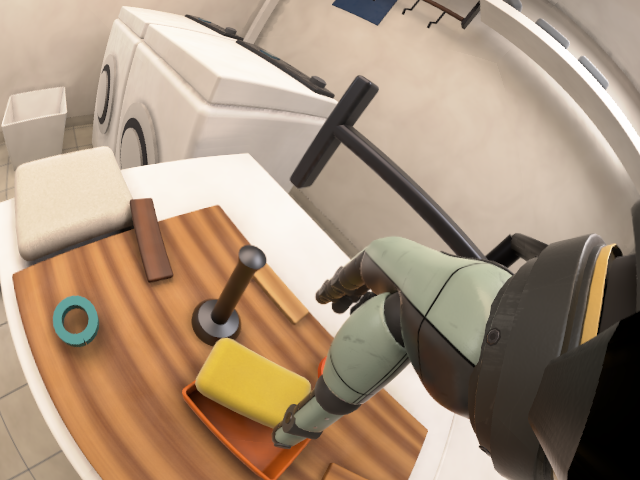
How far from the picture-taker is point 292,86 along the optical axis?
77.3 centimetres

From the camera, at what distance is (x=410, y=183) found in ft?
1.136

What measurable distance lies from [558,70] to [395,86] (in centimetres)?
113.5

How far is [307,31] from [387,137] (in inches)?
48.07

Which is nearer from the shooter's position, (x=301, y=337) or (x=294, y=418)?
(x=294, y=418)

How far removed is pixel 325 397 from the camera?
94 mm

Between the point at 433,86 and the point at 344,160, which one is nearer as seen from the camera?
the point at 433,86

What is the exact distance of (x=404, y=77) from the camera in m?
1.535

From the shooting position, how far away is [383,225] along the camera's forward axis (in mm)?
1981

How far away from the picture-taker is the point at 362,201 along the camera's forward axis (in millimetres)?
2018

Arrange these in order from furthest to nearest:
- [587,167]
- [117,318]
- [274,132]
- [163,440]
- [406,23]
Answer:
[406,23]
[587,167]
[274,132]
[117,318]
[163,440]

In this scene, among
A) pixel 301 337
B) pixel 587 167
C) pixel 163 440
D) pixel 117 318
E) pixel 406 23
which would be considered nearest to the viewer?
pixel 163 440

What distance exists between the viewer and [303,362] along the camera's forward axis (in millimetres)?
358

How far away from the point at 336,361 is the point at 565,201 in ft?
6.466

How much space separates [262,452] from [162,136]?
0.848 meters

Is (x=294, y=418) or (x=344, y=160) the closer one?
(x=294, y=418)

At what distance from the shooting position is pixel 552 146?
1.134 m

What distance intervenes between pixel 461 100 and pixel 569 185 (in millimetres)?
934

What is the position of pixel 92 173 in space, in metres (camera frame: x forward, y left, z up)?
(0.320, 0.392, 0.115)

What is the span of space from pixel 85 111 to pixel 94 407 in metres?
2.400

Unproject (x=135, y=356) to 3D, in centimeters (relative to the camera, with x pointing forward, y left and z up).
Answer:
(23.3, 21.7, -13.7)

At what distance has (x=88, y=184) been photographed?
0.304m

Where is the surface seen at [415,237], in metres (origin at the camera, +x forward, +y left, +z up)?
(1.867, -0.714, 0.019)
